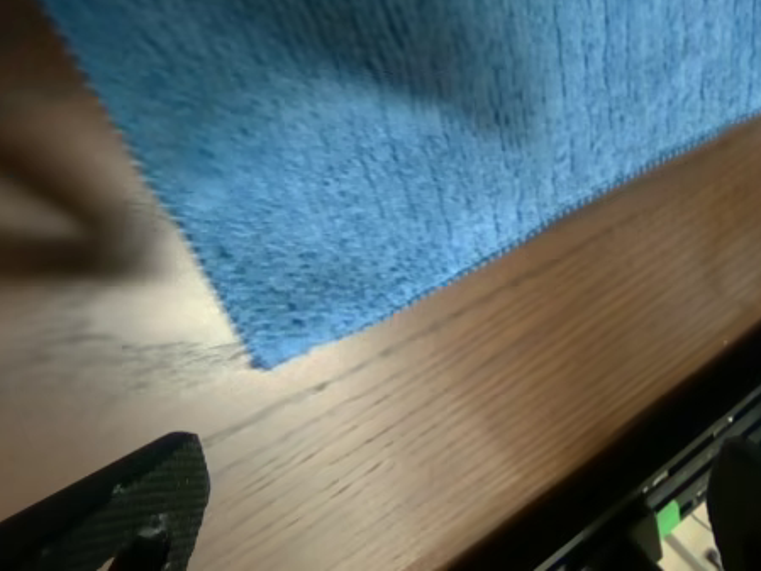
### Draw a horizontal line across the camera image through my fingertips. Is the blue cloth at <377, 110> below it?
no

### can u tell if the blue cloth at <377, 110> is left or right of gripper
left

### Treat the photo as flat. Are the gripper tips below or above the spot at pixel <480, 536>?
above

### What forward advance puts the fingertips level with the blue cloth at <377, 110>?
5.0 cm

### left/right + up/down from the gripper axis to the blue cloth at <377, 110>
left 1.5 cm, then up 5.0 cm

